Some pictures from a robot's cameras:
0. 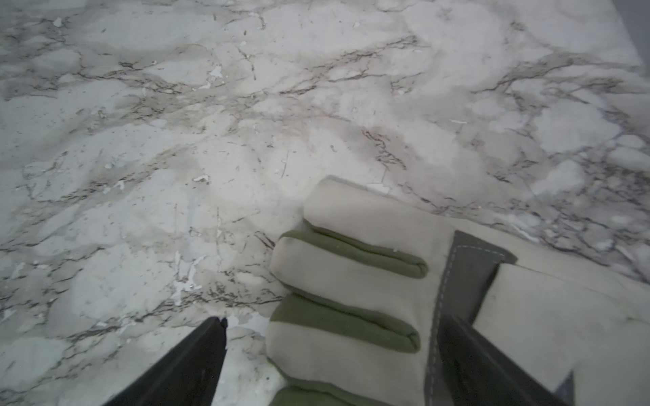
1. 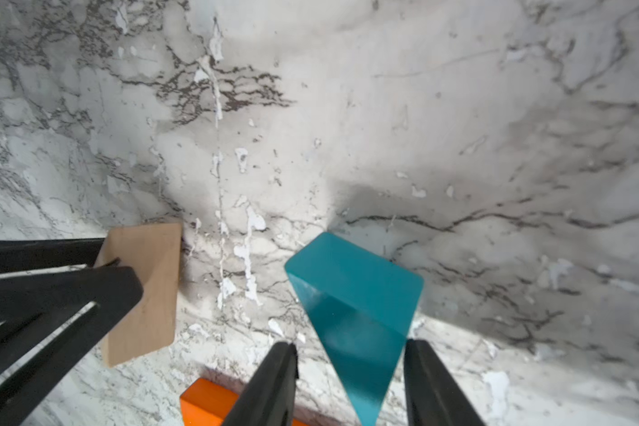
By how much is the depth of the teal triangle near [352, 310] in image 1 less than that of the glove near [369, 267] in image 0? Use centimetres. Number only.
4.6
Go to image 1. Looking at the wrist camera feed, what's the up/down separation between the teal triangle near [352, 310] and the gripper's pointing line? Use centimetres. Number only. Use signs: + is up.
2.2
